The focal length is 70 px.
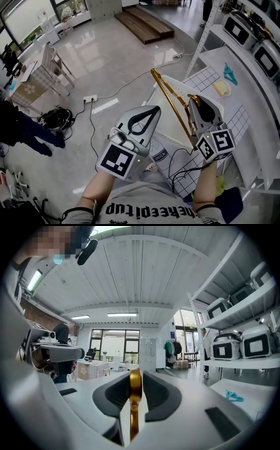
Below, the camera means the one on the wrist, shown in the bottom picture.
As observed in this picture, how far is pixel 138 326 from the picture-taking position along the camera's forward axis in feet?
12.180

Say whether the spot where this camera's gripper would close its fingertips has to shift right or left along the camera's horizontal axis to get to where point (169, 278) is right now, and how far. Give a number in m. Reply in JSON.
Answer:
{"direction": "right", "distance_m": 0.717}

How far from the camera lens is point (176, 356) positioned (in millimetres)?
3072

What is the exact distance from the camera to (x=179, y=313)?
4068 millimetres

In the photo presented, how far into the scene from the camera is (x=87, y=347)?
3409mm

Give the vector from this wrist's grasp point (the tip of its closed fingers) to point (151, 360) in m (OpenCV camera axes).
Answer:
(0.532, 1.068, 2.977)

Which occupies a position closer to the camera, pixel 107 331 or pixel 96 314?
pixel 96 314

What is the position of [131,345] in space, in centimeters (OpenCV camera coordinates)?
(-51.5, 45.8, 382.5)

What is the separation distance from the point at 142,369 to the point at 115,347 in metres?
1.982

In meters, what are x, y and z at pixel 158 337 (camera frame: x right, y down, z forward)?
(0.984, -0.002, 3.487)

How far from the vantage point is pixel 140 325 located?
3686 millimetres

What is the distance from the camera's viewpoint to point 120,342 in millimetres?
3830

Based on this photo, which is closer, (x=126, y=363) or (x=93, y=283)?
(x=93, y=283)

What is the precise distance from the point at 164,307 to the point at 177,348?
215.1cm

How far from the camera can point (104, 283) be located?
1.323 m

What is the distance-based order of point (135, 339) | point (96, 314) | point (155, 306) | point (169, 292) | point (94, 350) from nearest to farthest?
point (169, 292)
point (155, 306)
point (94, 350)
point (96, 314)
point (135, 339)

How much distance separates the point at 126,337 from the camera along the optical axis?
12.754ft

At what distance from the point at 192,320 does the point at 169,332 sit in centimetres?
220.9

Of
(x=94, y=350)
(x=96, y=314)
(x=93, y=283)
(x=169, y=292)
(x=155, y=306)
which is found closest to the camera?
(x=93, y=283)

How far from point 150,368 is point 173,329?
2.531 metres

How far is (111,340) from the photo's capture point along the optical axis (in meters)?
3.847

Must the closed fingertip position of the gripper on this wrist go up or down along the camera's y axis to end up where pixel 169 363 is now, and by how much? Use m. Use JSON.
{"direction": "down", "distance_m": 1.274}

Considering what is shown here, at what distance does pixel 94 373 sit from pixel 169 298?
2.842m

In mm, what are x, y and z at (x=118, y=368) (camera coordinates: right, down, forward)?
(-1106, 1620, 3136)

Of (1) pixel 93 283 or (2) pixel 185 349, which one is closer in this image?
(1) pixel 93 283

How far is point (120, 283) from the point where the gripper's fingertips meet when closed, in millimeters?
1997

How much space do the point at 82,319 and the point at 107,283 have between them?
318.7cm
